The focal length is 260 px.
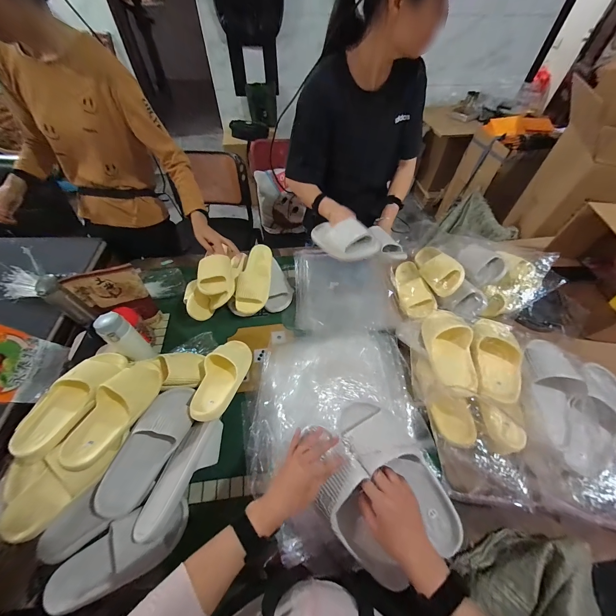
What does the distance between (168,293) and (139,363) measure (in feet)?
1.11

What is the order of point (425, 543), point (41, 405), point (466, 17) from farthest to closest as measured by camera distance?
point (466, 17) → point (41, 405) → point (425, 543)

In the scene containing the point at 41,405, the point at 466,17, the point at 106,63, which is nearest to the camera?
the point at 41,405

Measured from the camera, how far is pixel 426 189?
205.6cm

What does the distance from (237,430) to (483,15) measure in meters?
2.57

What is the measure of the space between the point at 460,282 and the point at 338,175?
1.626 ft

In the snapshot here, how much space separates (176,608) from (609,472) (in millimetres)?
842

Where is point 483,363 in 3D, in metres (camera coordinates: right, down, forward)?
(0.400, 0.126, 0.599)

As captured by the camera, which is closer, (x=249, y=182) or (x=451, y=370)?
(x=451, y=370)

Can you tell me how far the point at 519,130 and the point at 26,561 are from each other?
2479 millimetres

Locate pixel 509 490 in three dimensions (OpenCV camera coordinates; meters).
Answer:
(0.447, 0.404, 0.583)

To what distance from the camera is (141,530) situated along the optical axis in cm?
48.6

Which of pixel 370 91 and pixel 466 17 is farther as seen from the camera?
pixel 466 17

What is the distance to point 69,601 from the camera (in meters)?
0.46

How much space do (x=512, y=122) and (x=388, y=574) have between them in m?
2.03

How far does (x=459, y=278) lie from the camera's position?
0.77 meters

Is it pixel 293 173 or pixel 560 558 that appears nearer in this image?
pixel 560 558

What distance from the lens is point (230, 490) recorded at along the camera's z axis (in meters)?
0.59

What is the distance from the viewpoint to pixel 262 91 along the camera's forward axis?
185.1 centimetres

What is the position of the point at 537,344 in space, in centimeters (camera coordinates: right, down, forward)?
(59.1, 9.3, 67.8)

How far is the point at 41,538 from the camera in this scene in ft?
1.67

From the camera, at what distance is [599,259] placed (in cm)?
94.4

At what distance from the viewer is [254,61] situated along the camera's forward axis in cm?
171.5
